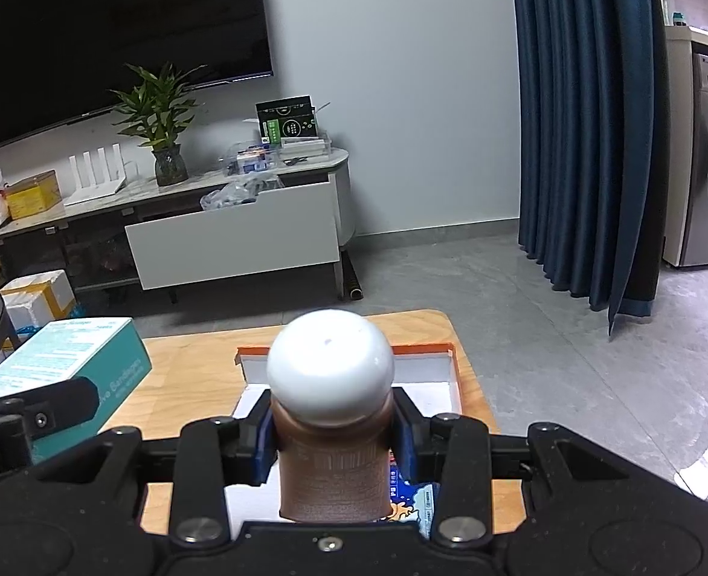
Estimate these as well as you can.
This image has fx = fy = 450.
> The spot at pixel (x=139, y=408) is how far from the camera? No need to be exact. Write numbers in words.
Forty-six centimetres
> Compared with the tray seen at (x=440, y=351), is the brown bottle seen at (x=331, y=466) closer to the camera? Yes or no?
Yes
> Say whether the spot at pixel (x=176, y=399) sits closer to the lens than the spot at pixel (x=696, y=324) does. Yes or no?
Yes
> Give me the depth of the spot at pixel (x=438, y=44). No need to be exact. Write numbers in words.
One hundred forty-four centimetres
> Relative to the camera, is the spot at pixel (x=405, y=54) farther off than the spot at pixel (x=264, y=237)? Yes or no?
Yes
> What depth would a depth sensor at the camera report for the spot at pixel (x=672, y=225)? No need to be exact. Write numbers in words.
One hundred thirty-eight centimetres
